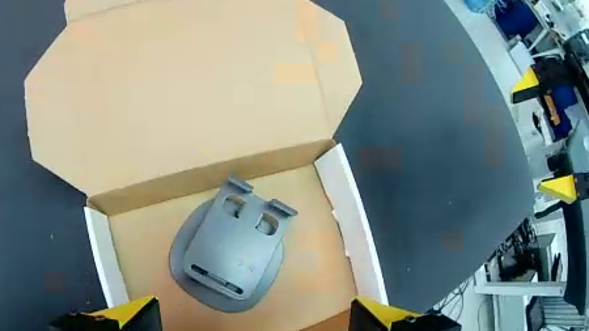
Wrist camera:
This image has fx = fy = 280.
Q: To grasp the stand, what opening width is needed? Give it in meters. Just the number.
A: 0.082
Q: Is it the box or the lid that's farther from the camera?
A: box
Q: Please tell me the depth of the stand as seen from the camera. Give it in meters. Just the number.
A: 0.195
